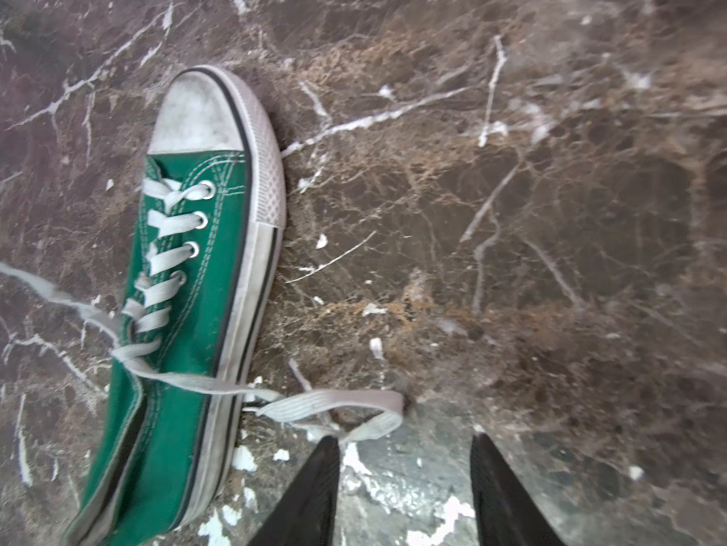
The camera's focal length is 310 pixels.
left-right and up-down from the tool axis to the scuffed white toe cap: 0.116 m left, 0.078 m up
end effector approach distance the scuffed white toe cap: 0.134 m
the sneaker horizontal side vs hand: Left
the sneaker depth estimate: 0.181 m
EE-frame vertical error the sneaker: 0.028 m up
